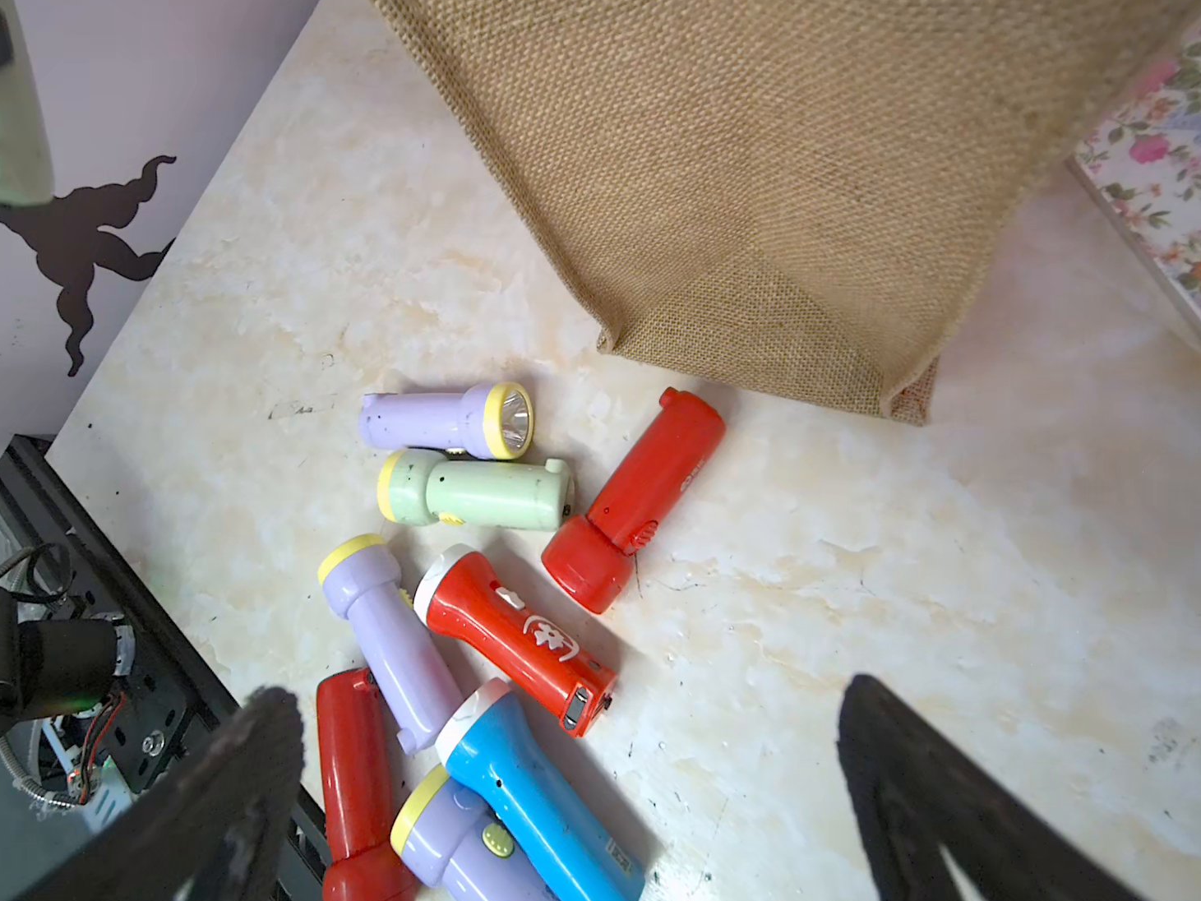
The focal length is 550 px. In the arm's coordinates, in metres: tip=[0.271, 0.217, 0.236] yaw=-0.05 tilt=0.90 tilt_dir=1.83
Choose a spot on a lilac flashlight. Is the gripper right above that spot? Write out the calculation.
Lilac flashlight: pixel (482, 422)
Where the gripper would land: (724, 667)
Offset right in the image ≈ -0.125 m
Offset up in the image ≈ 0.125 m
Image right, in the arm's axes = (cos(yaw), sin(yaw)) = (cos(-0.05), sin(-0.05)) = (0.999, -0.050)
Image up, in the arm's axes = (-sin(yaw), cos(yaw)) = (0.050, 0.999)
Move = offset right × image right + offset up × image up = -0.125 × (0.999, -0.050) + 0.125 × (0.050, 0.999) = (-0.119, 0.131) m
Goal = tip + move = (0.271, 0.217) + (-0.119, 0.131) = (0.152, 0.348) m
Length of the move = √((-0.119)² + 0.131²) = 0.177 m
Lined up (within 0.02 m)? 0.177 ≥ 0.02, so no
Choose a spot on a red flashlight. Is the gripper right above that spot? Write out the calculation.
Red flashlight: pixel (598, 541)
Where the gripper would land: (724, 667)
Offset right in the image ≈ -0.056 m
Offset up in the image ≈ 0.057 m
Image right, in the arm's axes = (cos(yaw), sin(yaw)) = (cos(-0.05), sin(-0.05)) = (0.999, -0.050)
Image up, in the arm's axes = (-sin(yaw), cos(yaw)) = (0.050, 0.999)
Move = offset right × image right + offset up × image up = -0.056 × (0.999, -0.050) + 0.057 × (0.050, 0.999) = (-0.053, 0.060) m
Goal = tip + move = (0.271, 0.217) + (-0.053, 0.060) = (0.218, 0.277) m
Length of the move = √((-0.053)² + 0.060²) = 0.080 m
Lined up (within 0.02 m)? 0.080 ≥ 0.02, so no
